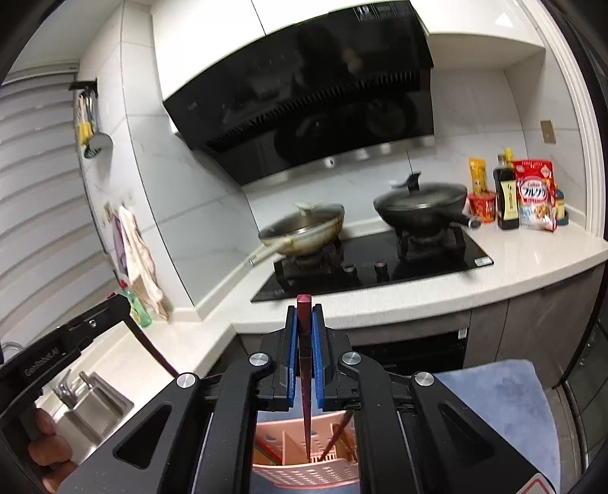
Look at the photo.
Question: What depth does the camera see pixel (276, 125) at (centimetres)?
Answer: 78.7 cm

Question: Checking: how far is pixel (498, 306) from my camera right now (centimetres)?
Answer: 44.2 cm

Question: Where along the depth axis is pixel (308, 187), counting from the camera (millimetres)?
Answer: 1046 mm

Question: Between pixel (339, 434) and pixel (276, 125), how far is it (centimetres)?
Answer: 91.1 cm

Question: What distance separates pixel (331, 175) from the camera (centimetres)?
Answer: 99.6 cm

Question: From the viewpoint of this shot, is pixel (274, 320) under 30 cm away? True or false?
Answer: False

